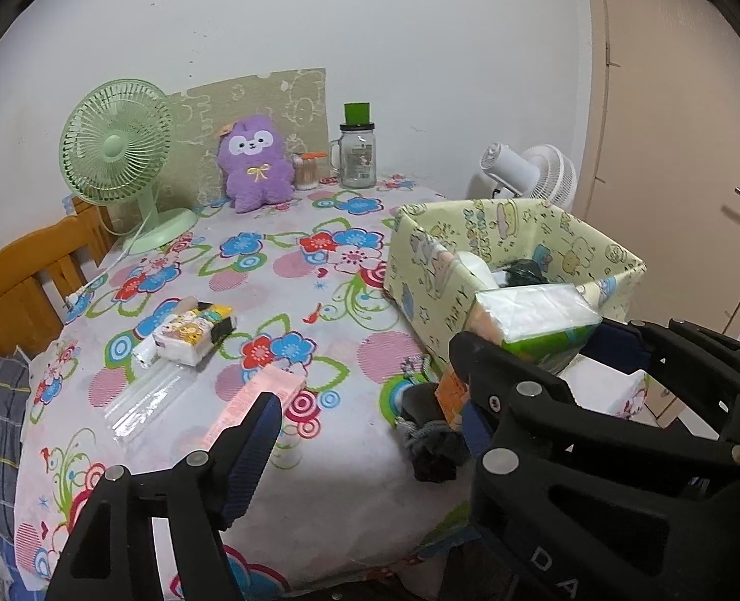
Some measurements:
Query: Looking at this photo, what's the depth of the floral tablecloth at <286, 292>? Answer in a sentence. Not visible? Then just say "skip".
Result: I'd say 13.4 inches.
Query: Find a small printed tissue pack. Give the pixel, then the depth in inches. Not visible? Then just say "skip".
Result: <190, 335>, 9.2 inches
Query: point <612, 376> vs point <143, 426>, which is further away
Answer in a sentence.
Result: Point <612, 376> is farther.
Query: Judging by depth only, is point <619, 285> nearer to the viewer than the purple plush at <256, 161>? (Y/N)
Not visible? Then just say "skip".
Result: Y
